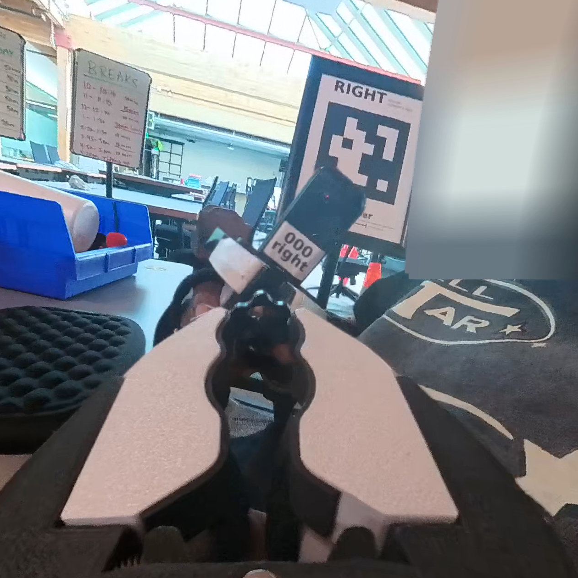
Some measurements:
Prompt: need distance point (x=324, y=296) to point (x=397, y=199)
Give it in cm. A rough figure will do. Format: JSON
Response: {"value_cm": 22}

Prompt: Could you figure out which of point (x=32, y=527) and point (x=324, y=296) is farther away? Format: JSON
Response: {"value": "point (x=324, y=296)"}

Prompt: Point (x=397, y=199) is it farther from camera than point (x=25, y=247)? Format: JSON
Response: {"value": true}

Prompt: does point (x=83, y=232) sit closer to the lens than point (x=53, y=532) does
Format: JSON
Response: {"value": false}

